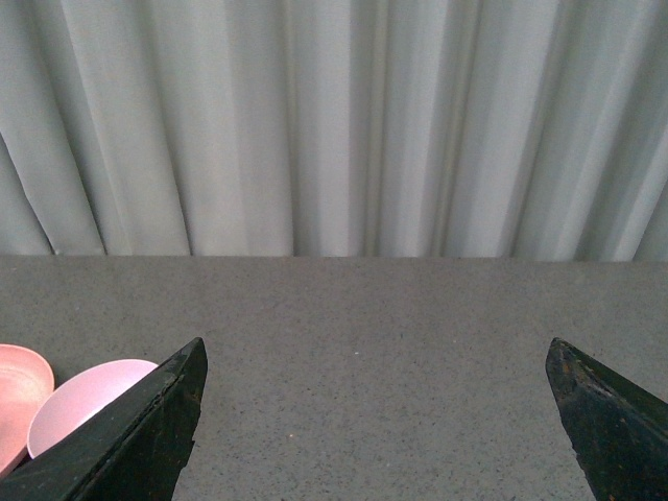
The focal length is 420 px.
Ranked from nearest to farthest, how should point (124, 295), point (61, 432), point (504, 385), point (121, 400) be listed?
point (121, 400) → point (61, 432) → point (504, 385) → point (124, 295)

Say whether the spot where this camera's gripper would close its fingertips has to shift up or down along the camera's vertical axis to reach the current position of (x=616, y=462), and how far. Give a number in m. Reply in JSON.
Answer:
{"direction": "down", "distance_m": 0.017}

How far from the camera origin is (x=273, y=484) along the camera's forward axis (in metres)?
0.364

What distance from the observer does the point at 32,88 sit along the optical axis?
54.5 centimetres

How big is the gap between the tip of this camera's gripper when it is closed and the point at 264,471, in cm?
33.1

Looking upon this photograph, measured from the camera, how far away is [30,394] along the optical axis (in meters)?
0.439

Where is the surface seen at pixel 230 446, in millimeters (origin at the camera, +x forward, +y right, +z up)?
(395, -100, -182)

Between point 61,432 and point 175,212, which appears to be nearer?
point 61,432

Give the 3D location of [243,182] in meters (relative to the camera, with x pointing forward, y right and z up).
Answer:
(0.623, -0.136, 0.110)

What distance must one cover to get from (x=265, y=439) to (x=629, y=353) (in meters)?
0.448

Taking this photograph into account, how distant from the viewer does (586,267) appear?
67.7 cm

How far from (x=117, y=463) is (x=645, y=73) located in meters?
0.745

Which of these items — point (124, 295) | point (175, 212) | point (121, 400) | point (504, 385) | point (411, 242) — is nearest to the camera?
point (121, 400)

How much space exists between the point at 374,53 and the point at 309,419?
47.6 centimetres

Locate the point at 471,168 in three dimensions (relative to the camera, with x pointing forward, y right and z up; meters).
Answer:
(0.664, 0.219, 0.139)

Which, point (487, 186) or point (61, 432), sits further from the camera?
point (487, 186)

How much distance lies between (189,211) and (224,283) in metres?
0.141

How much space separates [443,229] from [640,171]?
307 millimetres

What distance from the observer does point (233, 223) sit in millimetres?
666

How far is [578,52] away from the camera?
0.573 m

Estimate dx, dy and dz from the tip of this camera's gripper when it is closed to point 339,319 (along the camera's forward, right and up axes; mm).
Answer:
(455, -1, -63)

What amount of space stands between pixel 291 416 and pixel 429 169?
412 mm

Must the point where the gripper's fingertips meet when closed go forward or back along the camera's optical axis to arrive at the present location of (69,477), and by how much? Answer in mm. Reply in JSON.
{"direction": "back", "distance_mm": 41}

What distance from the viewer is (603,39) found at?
0.549m

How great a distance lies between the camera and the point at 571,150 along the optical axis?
632mm

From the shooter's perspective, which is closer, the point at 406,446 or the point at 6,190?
the point at 406,446

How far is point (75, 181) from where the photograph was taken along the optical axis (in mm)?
625
